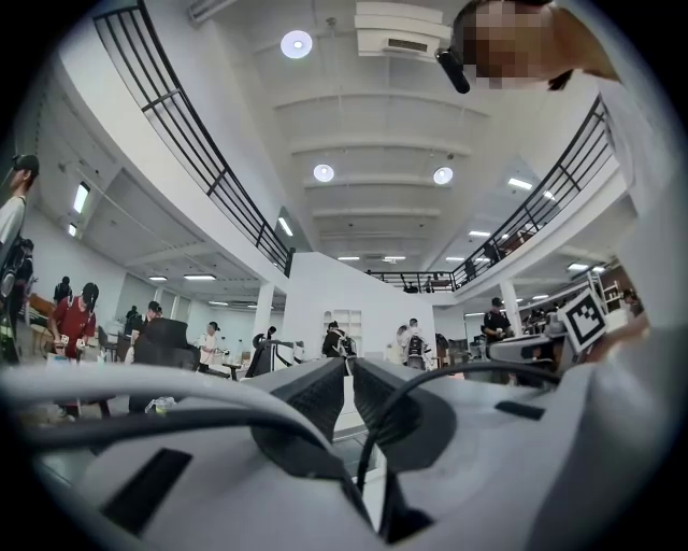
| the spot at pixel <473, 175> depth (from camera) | 4.003 meters. |
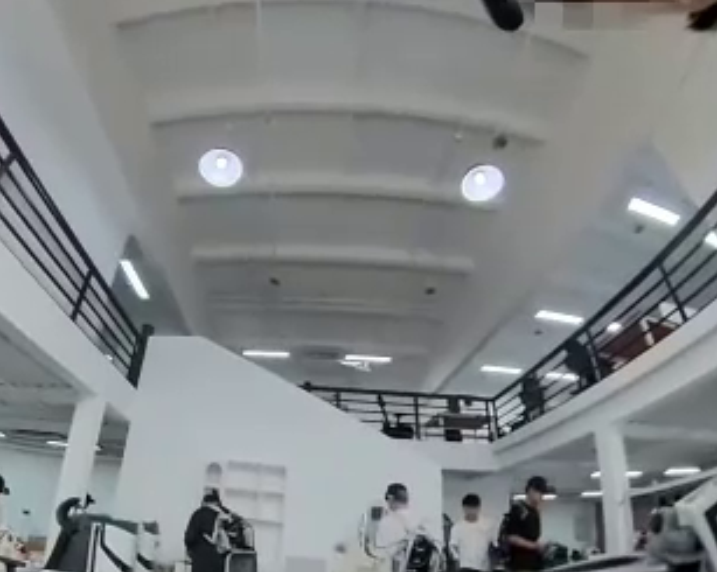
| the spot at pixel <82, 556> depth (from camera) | 1.606 meters. |
